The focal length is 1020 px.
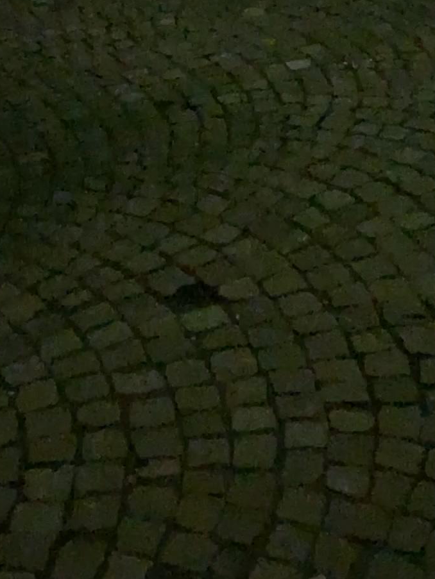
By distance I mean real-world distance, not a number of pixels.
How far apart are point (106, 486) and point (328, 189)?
1.25m

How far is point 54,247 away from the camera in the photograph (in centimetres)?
275

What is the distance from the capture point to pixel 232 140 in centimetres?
321

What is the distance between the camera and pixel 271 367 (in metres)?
2.22

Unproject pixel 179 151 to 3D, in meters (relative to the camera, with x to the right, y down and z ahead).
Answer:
(-0.12, -0.44, 3.17)

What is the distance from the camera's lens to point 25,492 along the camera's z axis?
1.95m

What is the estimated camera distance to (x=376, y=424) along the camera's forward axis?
2.04 m

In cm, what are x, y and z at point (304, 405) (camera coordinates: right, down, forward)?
(18, 24, 211)

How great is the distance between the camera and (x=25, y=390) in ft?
7.27

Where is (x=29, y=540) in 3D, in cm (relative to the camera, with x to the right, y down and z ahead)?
(-33, 45, 185)

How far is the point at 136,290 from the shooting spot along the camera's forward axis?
8.29ft

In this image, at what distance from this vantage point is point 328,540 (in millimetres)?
1807

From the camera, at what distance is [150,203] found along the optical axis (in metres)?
2.90
